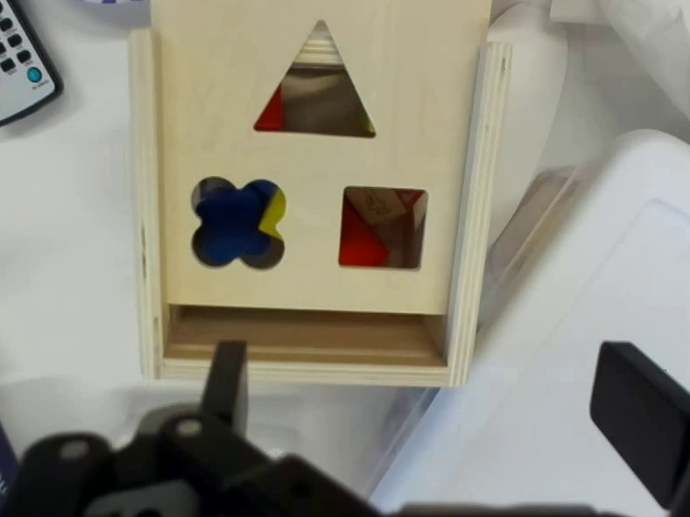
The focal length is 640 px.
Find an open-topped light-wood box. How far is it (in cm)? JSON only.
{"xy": [314, 208], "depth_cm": 26.0}
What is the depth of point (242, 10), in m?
0.236
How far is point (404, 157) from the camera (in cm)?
25.6
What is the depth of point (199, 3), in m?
0.234
